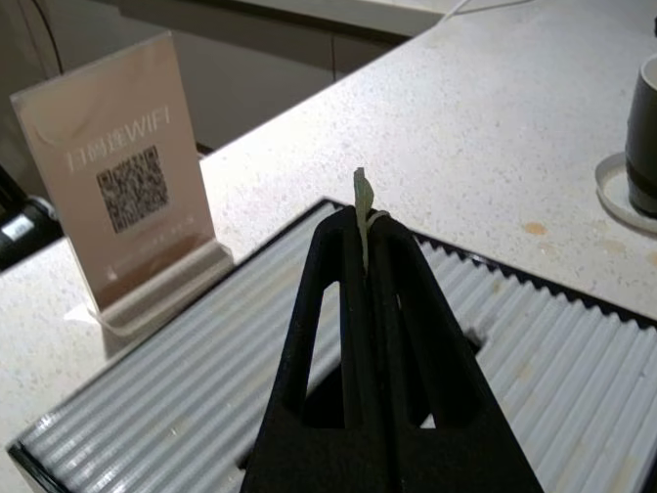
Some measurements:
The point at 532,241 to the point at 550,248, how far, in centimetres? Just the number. 1.4
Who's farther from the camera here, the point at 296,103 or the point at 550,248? point at 296,103
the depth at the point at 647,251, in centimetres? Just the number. 43.2
